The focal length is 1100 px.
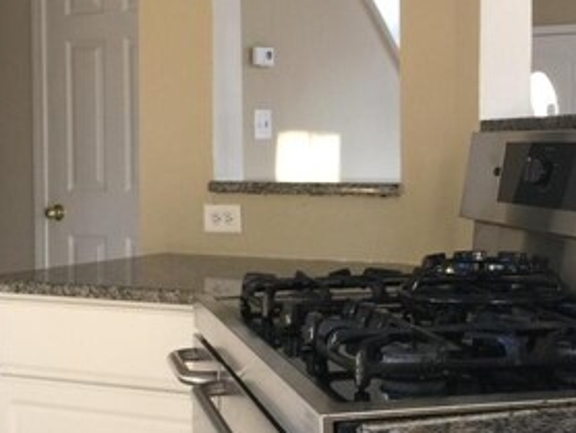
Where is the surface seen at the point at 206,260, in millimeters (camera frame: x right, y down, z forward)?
(-188, 101, 2615)

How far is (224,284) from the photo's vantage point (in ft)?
6.96

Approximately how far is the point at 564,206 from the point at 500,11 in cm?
63

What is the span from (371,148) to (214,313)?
2521 mm

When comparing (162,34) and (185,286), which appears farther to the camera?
(162,34)

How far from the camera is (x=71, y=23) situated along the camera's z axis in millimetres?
4689

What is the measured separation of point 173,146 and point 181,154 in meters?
0.03

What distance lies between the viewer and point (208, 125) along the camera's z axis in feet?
9.18

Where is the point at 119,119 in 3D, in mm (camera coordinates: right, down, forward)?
(-681, -398, 4580)

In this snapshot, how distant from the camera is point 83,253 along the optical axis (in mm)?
4666

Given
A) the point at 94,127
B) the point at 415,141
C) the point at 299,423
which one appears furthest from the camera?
the point at 94,127

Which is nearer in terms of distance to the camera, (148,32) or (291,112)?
(148,32)

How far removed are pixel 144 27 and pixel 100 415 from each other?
112 centimetres

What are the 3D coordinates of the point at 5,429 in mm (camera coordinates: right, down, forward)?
(-569, 432, 2333)

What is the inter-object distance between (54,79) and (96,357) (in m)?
2.76

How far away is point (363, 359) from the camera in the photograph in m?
1.15

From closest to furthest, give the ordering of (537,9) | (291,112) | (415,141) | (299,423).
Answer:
(299,423) < (415,141) < (291,112) < (537,9)

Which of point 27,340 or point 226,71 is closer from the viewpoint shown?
point 27,340

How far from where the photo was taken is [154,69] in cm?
288

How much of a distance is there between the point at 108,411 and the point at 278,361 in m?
0.90

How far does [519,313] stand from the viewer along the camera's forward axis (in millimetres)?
1471

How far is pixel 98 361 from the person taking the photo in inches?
85.7

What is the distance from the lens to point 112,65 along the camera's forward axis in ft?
15.1
